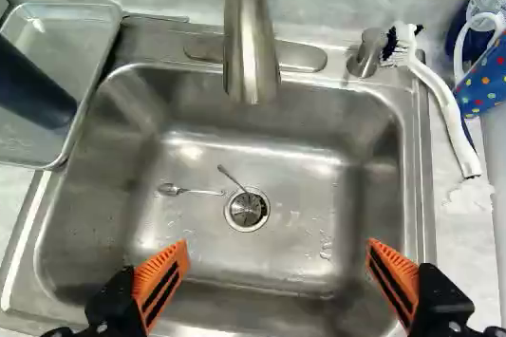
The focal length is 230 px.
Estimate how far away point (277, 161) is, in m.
0.587
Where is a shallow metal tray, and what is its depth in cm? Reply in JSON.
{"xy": [65, 38], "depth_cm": 42.1}
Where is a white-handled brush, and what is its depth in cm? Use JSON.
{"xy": [445, 98], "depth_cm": 36.8}
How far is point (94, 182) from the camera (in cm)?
41.7
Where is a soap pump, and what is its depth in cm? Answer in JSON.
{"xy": [368, 52], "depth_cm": 36.0}
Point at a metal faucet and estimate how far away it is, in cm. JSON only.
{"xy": [251, 36], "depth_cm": 17.7}
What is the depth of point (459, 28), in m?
0.352
